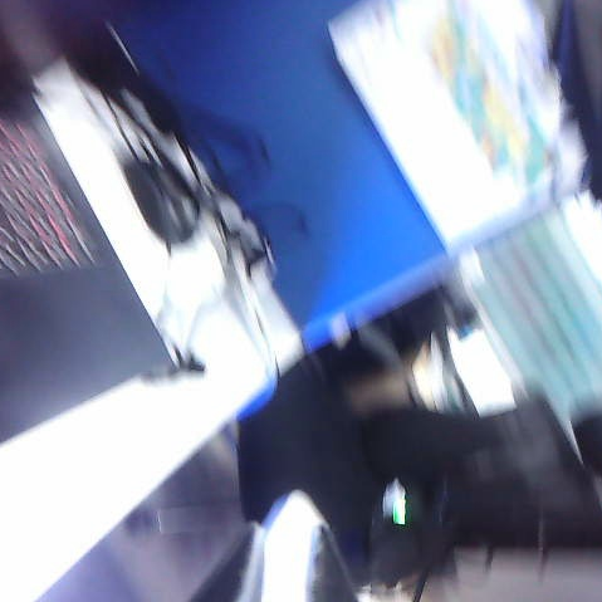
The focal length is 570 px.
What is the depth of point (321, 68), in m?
0.686
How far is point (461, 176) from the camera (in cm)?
68.6
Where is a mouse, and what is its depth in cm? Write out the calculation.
Position in the image: (169, 206)
Edges: (126, 160), (191, 236)
Apparent size = sqrt((191 - 126)^2 + (236 - 160)^2) = 100 px
Physical size: about 8.7 cm
Depth = focal length * physical size / apparent size = 570 * 8.7 / 100 = 49.6 cm
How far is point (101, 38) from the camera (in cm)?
55.4
